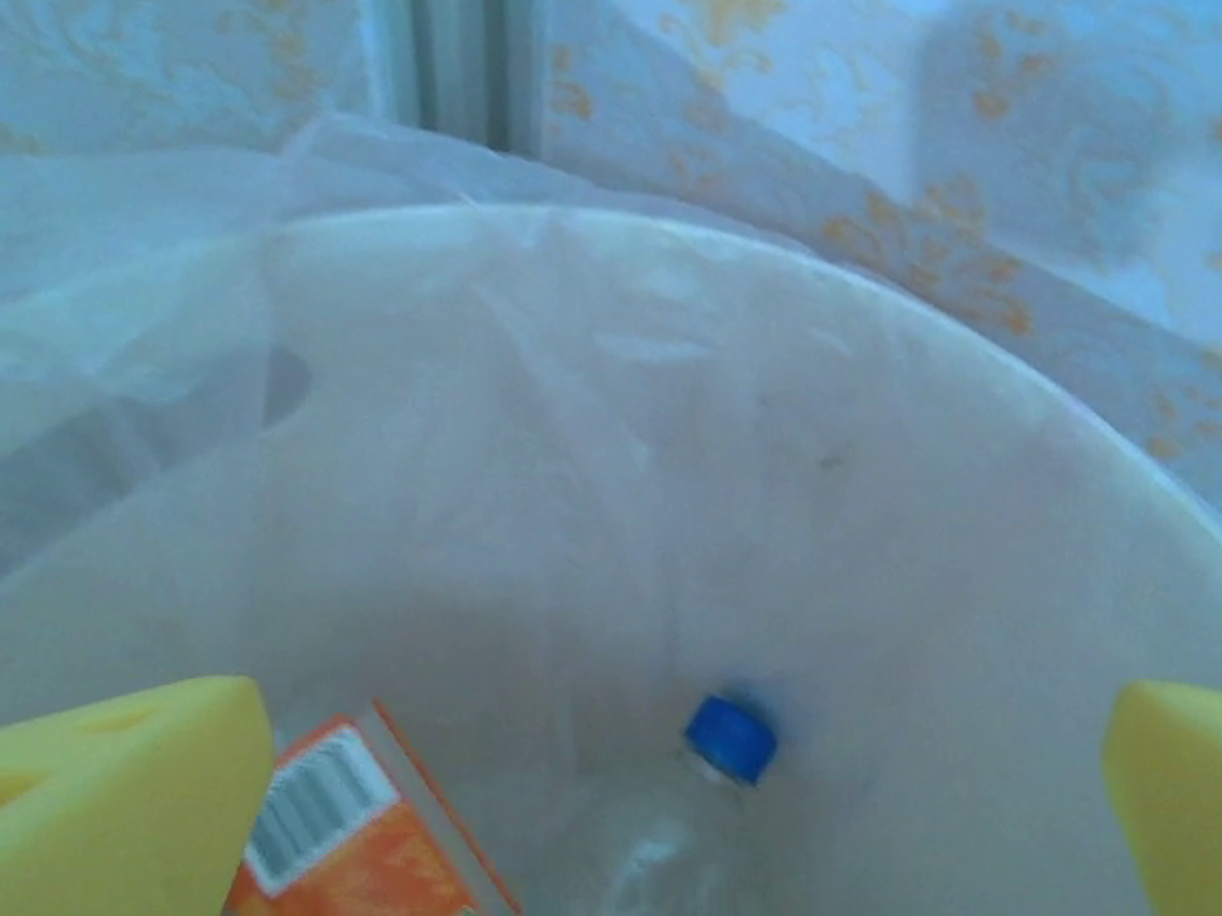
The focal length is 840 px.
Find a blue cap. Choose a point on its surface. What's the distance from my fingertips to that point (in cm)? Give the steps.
Where the fingertips would meet: at (685, 718), depth ≈ 9.4 cm
Blue cap: at (726, 758), depth ≈ 27.3 cm
Ahead = object depth − fingertip depth = 27.3 − 9.4 = 17.9 cm
Right of the fingertips ≈ 1.6 cm
Down from the fingertips ≈ 8.0 cm
Distance = √(ahead² + right² + down²) = √(17.9² + 1.6² + 8.0²) = 19.7 cm
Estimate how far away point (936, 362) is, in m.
0.18
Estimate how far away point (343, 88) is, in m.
0.24
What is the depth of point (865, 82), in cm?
19.9
